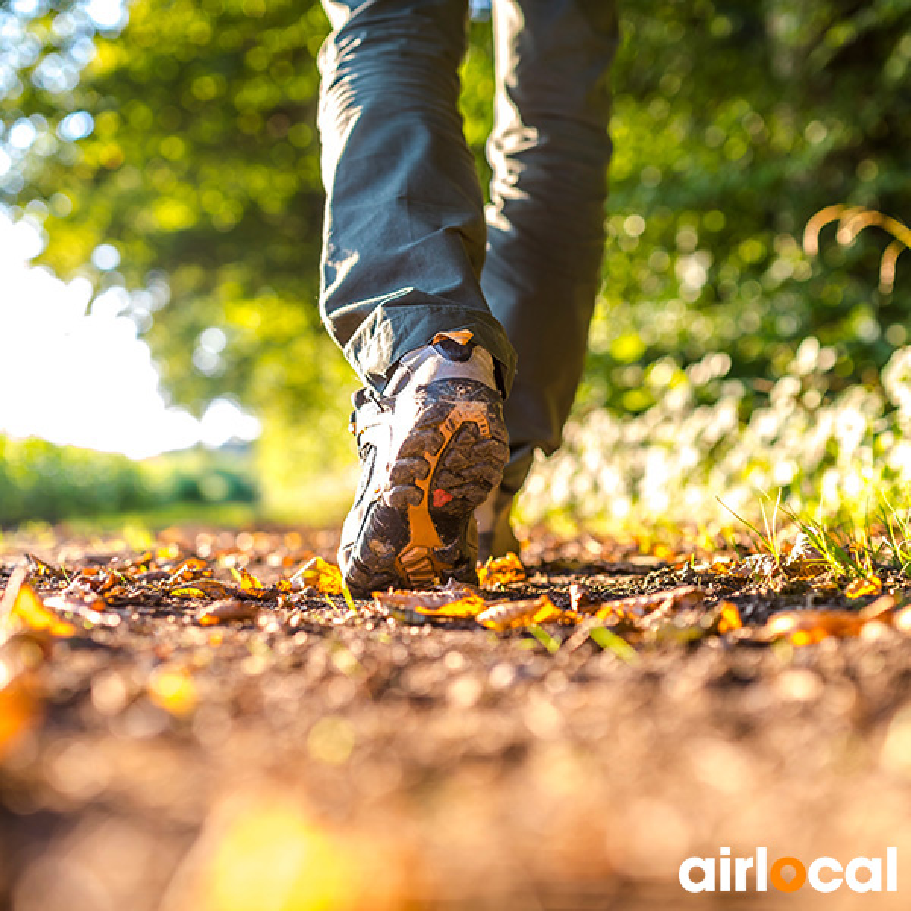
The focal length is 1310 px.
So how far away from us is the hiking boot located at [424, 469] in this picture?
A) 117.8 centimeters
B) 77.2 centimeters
A
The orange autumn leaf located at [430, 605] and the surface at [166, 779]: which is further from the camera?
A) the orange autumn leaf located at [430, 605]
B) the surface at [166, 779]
A
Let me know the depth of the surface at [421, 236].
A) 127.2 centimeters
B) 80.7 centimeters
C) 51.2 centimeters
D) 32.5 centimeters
A
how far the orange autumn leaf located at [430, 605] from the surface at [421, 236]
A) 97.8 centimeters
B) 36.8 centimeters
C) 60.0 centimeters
B
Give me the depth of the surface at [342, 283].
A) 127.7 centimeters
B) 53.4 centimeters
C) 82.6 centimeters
A
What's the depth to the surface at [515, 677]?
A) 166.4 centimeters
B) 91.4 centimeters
B
